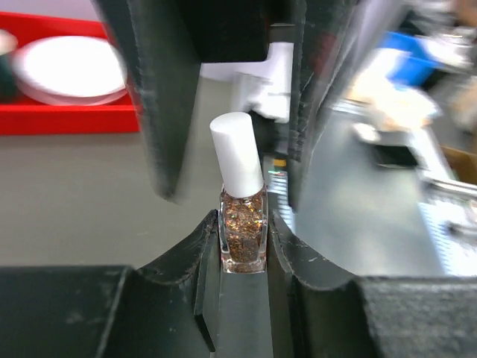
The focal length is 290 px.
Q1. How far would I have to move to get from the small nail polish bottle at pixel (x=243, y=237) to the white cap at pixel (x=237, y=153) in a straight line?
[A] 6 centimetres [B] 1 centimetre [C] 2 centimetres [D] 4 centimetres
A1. D

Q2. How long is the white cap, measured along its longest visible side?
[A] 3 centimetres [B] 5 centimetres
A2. A

